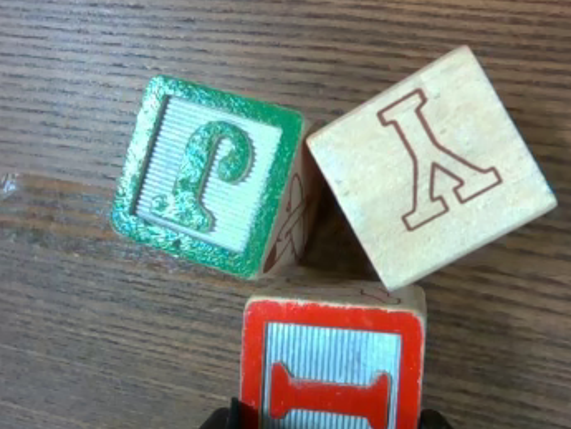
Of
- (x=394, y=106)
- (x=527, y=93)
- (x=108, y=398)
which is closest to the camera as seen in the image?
(x=394, y=106)

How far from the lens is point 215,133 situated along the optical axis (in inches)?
3.70

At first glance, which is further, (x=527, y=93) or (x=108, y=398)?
(x=108, y=398)

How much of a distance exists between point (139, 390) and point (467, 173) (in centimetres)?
9.3

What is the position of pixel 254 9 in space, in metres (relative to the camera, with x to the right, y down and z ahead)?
(-0.007, -0.046, 0.124)

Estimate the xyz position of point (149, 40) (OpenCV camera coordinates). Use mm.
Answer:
(-31, -41, 131)

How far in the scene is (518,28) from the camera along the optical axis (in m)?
0.109

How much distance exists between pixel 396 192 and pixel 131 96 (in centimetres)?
7.6

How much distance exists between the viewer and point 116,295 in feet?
0.435

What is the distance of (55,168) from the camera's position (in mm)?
138

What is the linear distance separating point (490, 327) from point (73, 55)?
4.58 inches

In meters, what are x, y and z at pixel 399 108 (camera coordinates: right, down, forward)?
(0.018, -0.017, 0.086)

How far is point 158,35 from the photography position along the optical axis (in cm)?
13.0

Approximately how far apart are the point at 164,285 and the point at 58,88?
55mm

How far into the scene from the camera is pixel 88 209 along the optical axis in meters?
0.135

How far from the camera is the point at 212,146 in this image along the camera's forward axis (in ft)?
0.309

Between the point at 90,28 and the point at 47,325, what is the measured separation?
0.073 m

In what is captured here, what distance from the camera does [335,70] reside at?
0.119m

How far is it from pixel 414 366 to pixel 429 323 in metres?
0.029

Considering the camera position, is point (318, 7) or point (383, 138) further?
point (318, 7)

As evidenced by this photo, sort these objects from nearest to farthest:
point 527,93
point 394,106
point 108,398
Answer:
1. point 394,106
2. point 527,93
3. point 108,398

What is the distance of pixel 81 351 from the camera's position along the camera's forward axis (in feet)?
0.443

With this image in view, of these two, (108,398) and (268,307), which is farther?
(108,398)
